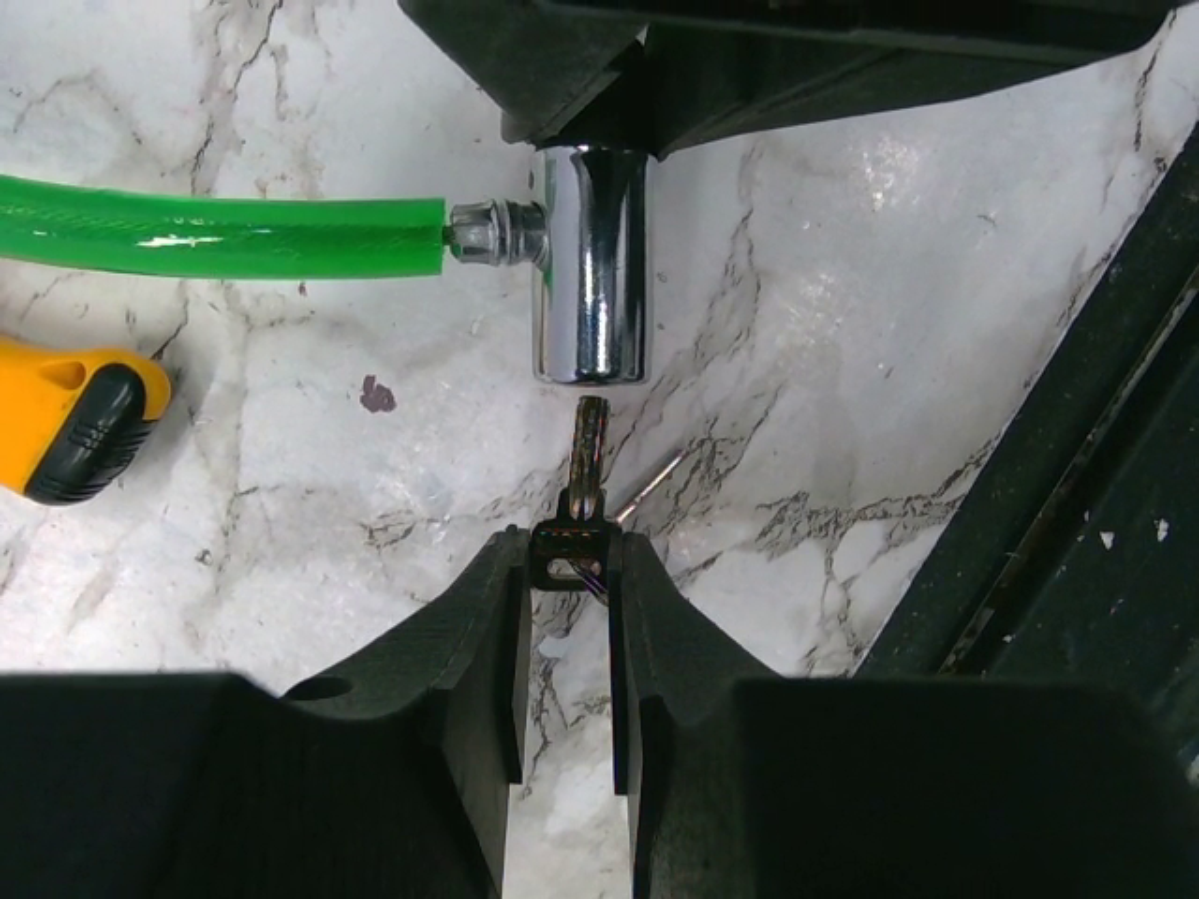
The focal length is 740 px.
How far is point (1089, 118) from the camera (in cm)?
16.7
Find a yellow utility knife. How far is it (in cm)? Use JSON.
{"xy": [81, 412], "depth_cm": 15.3}
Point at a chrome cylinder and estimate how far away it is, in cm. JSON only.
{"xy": [592, 309], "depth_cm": 12.0}
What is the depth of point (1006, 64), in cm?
6.8
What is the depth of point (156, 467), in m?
0.178
